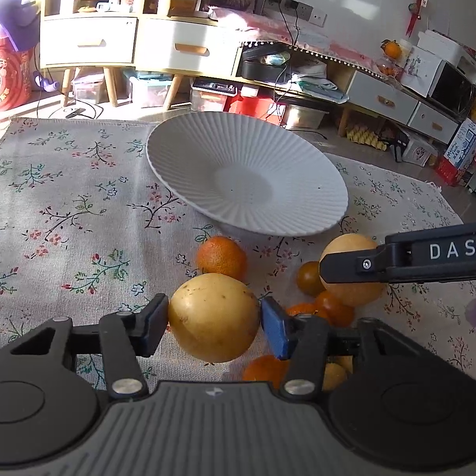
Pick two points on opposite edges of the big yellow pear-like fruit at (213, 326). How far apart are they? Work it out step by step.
Real size ≈ 4.4 cm
Opposite edges: (213, 273), (213, 363)
Size in pixels = 363 − 273 = 90 px
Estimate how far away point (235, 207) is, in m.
0.26
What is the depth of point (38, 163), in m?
0.27
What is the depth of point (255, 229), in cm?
21.2
